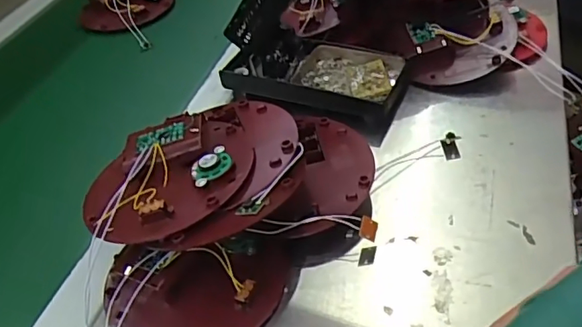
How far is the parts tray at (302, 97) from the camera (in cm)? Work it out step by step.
Edge pixels: (232, 58), (395, 115)
Actual size ≈ 16.2 cm
Apparent size = sqrt((395 - 232)^2 + (115 - 58)^2) = 173 px
Focal length ≈ 530 px
Depth = focal length * actual size / apparent size = 530 * 16.2 / 173 = 49.6 cm
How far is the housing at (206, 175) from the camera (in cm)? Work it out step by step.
Edge pixels: (82, 210), (303, 147)
Actual size ≈ 15.7 cm
Apparent size = sqrt((303 - 82)^2 + (210 - 147)^2) = 230 px
Depth = focal length * actual size / apparent size = 530 * 15.7 / 230 = 36.2 cm
